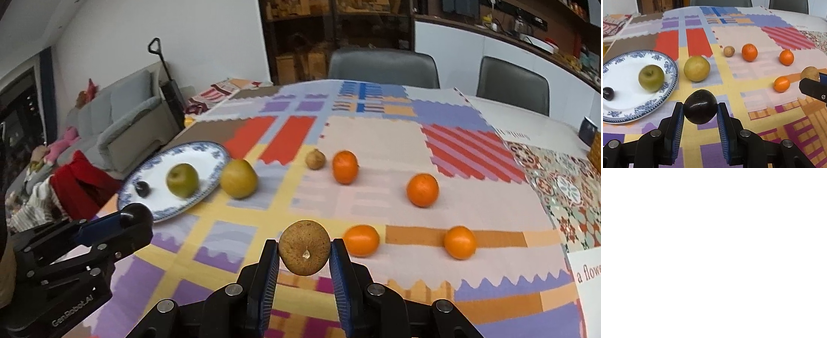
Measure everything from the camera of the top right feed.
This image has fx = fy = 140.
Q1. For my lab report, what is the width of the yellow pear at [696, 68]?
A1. approximately 49 millimetres

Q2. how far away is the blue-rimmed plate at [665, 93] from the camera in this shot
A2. approximately 239 millimetres

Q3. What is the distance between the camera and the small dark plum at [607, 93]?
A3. approximately 226 millimetres

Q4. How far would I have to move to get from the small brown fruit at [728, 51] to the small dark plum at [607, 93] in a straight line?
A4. approximately 277 millimetres

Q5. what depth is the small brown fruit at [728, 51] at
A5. approximately 330 millimetres

